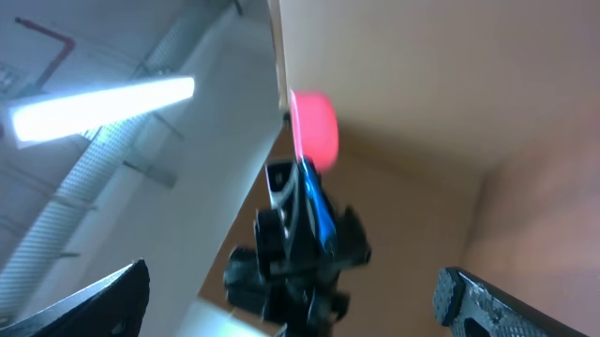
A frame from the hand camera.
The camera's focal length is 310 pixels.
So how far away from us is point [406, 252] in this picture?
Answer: 0.987 meters
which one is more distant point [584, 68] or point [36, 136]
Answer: point [36, 136]
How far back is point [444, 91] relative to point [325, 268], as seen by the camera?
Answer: 0.548 meters
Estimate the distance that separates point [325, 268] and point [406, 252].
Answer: 0.817 meters
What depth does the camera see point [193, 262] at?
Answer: 2.079 meters
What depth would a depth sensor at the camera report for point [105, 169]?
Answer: 1.904 meters
